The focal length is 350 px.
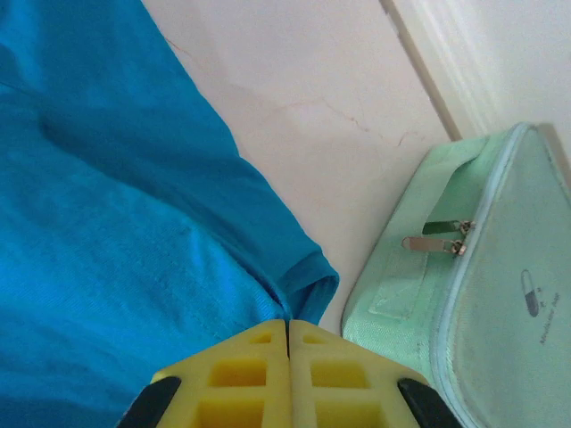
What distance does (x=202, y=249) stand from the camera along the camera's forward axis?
0.16m

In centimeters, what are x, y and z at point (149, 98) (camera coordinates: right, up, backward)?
(-7.3, 6.3, -19.0)

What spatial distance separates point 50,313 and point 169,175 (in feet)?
0.27

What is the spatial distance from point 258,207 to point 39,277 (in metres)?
0.12

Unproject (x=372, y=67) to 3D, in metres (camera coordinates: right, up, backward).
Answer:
(0.082, 0.135, -0.321)

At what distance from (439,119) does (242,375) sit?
0.39 meters

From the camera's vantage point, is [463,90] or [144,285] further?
[463,90]

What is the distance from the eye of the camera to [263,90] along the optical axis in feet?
0.81

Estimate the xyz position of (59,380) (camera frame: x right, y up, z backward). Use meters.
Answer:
(-0.099, -0.073, -0.153)

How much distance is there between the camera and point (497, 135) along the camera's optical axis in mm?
301

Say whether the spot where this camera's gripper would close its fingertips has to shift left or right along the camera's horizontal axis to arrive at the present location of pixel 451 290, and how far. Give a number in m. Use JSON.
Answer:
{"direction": "right", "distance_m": 0.102}

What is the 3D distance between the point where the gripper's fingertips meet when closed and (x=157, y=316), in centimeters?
8.5

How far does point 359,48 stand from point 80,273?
11.20 inches

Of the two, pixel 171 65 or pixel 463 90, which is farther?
pixel 463 90

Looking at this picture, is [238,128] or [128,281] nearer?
[128,281]

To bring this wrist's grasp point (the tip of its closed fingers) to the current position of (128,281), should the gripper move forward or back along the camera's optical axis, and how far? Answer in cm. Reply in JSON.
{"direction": "forward", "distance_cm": 5.9}

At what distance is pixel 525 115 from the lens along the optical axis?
362 mm

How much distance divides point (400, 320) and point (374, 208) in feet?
0.35

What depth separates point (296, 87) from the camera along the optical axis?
265mm

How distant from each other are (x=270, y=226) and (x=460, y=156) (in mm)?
199

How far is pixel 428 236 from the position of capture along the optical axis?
0.25 m

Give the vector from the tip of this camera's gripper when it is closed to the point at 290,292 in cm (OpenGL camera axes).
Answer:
(0.3, -1.4, -12.1)

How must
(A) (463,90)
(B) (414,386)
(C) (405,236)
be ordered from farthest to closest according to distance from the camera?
(A) (463,90), (C) (405,236), (B) (414,386)

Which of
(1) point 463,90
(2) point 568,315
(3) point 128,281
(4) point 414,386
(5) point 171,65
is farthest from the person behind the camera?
(1) point 463,90

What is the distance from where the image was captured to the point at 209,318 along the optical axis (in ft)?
0.51

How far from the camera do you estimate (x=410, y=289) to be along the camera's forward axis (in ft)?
0.78

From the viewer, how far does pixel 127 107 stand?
0.18m
